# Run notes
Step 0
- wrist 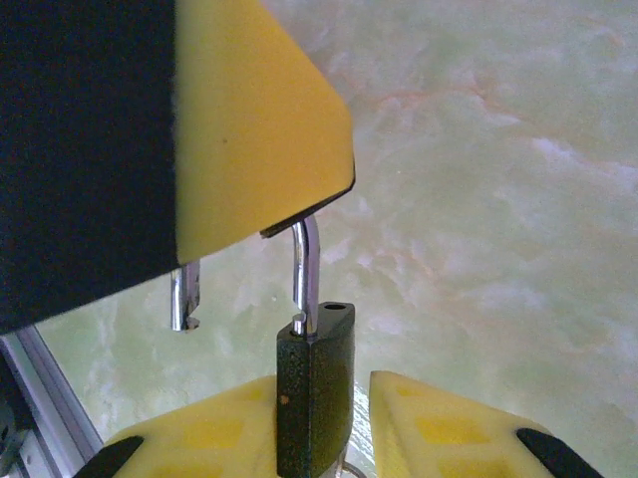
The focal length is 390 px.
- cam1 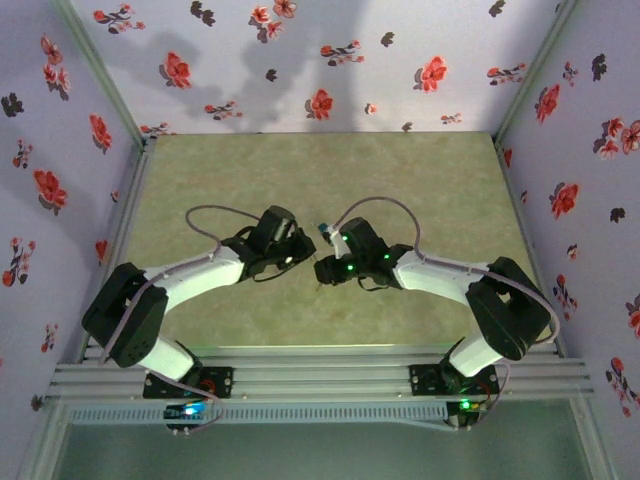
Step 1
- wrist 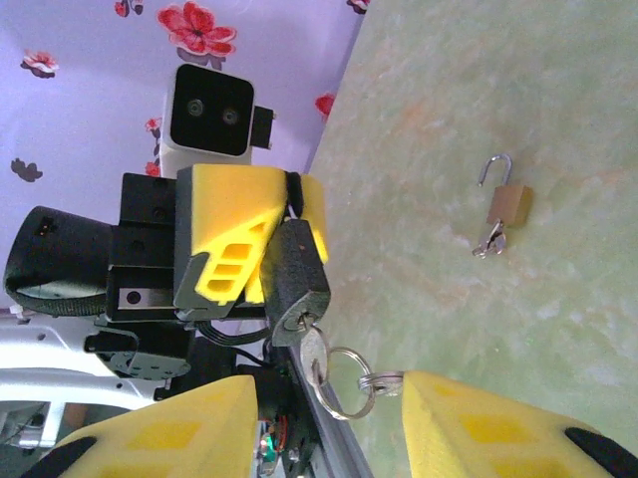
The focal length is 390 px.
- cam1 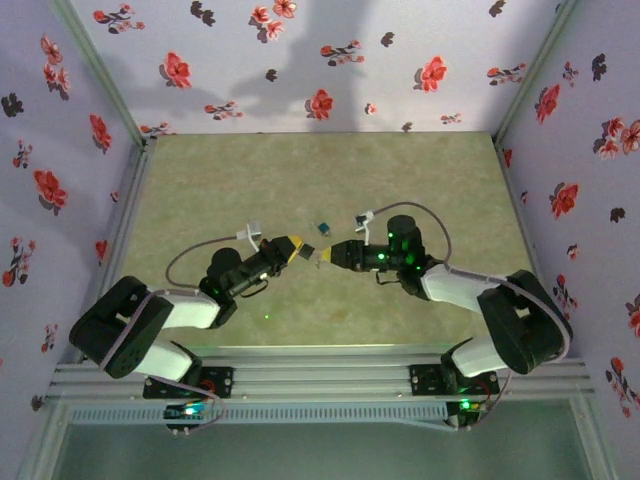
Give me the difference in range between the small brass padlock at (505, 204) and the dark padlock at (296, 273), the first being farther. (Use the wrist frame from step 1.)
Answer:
about 4.8 inches
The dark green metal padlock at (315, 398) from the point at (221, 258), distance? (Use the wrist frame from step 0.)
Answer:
about 5.8 inches
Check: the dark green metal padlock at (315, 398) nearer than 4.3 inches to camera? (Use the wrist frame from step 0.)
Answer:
yes
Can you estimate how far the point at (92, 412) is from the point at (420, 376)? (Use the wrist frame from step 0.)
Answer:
about 8.6 inches
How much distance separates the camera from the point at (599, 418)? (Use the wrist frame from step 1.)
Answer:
about 6.7 inches
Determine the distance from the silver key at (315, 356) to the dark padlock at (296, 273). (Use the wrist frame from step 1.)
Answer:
about 0.9 inches
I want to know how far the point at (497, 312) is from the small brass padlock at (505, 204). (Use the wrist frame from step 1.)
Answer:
about 2.6 inches
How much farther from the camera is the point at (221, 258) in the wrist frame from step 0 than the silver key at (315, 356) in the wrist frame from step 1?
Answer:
4.0 inches
